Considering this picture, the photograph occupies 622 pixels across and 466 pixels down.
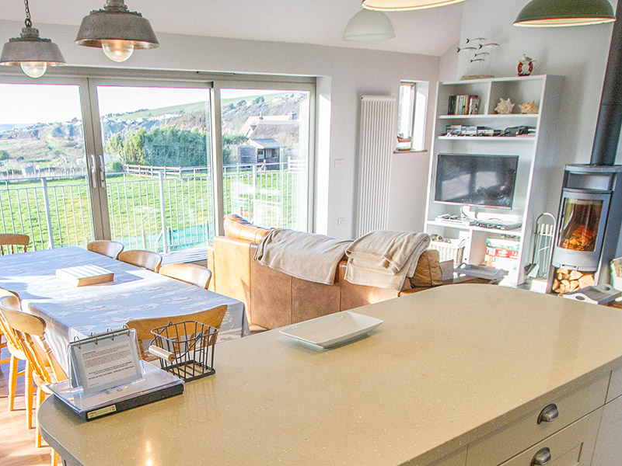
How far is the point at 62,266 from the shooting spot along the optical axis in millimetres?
2831

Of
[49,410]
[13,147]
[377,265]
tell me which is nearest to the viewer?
[49,410]

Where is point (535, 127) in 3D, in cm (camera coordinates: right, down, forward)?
(199, -97, 516)

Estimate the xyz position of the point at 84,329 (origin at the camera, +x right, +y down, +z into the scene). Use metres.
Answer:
(-0.90, 0.39, 1.87)

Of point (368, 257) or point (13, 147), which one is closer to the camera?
point (368, 257)

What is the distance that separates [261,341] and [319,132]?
14.5ft

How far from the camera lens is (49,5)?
334cm

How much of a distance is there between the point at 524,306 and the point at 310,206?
4.03 meters

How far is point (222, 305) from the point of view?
1.92m

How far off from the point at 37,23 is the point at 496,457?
3.86 m

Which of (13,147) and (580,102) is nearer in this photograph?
(13,147)

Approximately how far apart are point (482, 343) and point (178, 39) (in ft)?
12.0

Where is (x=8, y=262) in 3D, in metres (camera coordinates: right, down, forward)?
(-1.91, 0.19, 2.90)

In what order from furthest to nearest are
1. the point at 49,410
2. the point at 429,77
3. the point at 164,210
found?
1. the point at 429,77
2. the point at 164,210
3. the point at 49,410

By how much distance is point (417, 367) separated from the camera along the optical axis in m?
1.43

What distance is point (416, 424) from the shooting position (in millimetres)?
1151

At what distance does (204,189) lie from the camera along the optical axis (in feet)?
16.7

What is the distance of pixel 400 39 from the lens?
587 centimetres

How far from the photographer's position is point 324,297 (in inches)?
131

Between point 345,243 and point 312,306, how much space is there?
50 centimetres

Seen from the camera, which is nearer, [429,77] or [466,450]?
[466,450]

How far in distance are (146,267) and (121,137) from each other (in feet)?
5.98

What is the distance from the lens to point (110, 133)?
4.20 metres
